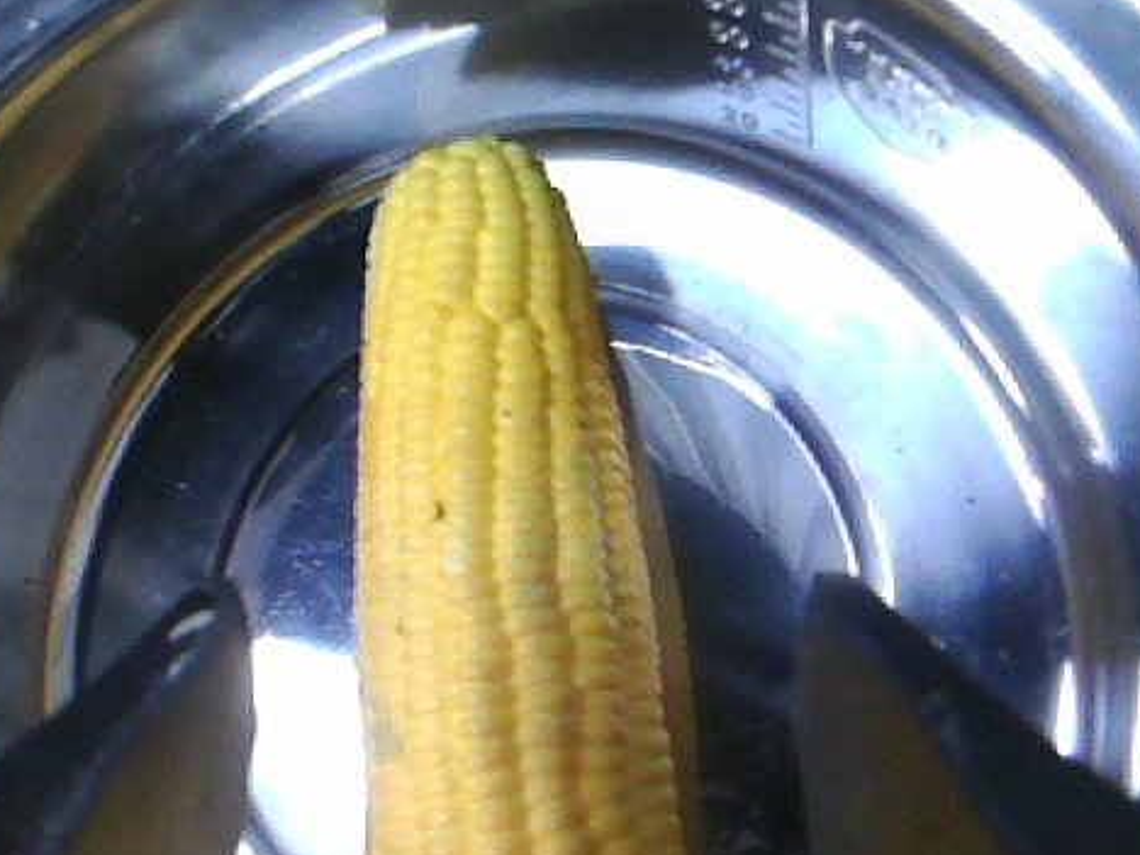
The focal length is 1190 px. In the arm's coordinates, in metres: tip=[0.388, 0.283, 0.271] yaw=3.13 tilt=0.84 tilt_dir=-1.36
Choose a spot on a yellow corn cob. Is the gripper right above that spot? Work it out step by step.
Yellow corn cob: at (498, 580)
Where the gripper would land: (614, 723)
Error right in the image ≈ -0.014 m
Error up in the image ≈ 0.019 m
Image right, in the arm's axes = (cos(yaw), sin(yaw)) = (cos(3.13), sin(3.13)) = (-1.000, 0.012)
Image up, in the arm's axes = (-sin(yaw), cos(yaw)) = (-0.012, -1.000)
Move = error right × image right + error up × image up = -0.014 × (-1.000, 0.012) + 0.019 × (-0.012, -1.000) = (0.014, -0.019) m
New position = tip + move = (0.388, 0.283) + (0.014, -0.019) = (0.402, 0.264) m
Distance to move = √(0.014² + (-0.019)²) = 0.024 m
Lined up (within 0.02 m)? 0.024 ≥ 0.02, so no
